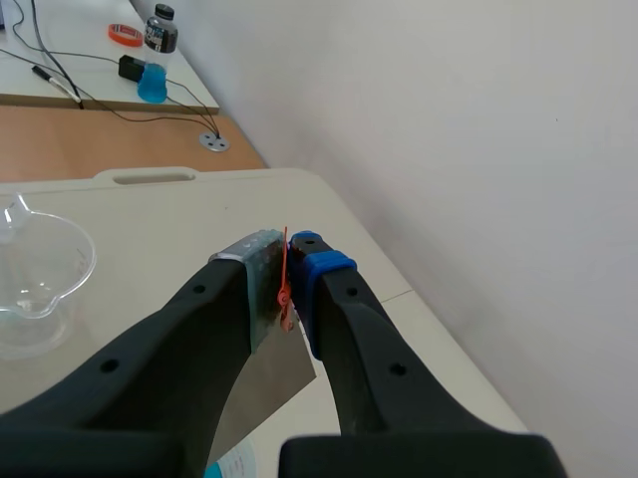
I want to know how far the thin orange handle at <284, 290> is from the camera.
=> 12.4 centimetres
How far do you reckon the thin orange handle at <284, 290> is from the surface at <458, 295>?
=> 59.5 centimetres
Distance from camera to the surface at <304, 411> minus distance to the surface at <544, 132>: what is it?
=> -15.6 centimetres
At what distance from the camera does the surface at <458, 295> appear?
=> 66.2 centimetres
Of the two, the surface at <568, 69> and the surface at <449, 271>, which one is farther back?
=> the surface at <449, 271>
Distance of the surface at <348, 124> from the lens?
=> 77.4 centimetres
